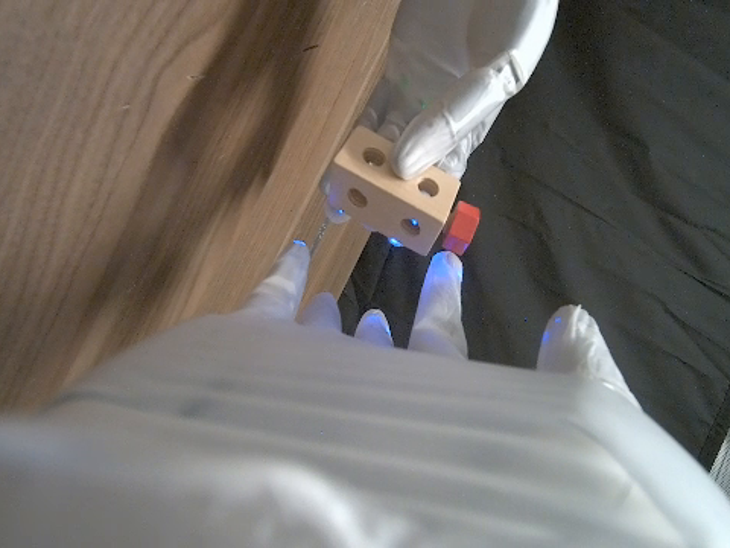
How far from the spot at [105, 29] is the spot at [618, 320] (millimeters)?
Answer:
819 mm
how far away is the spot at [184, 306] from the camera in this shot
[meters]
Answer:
0.297 m
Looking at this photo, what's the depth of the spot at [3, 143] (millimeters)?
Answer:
152 mm
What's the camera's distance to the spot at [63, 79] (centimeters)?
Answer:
15.9 cm
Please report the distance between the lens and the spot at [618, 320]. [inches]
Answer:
25.3 in
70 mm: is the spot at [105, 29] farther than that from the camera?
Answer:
yep
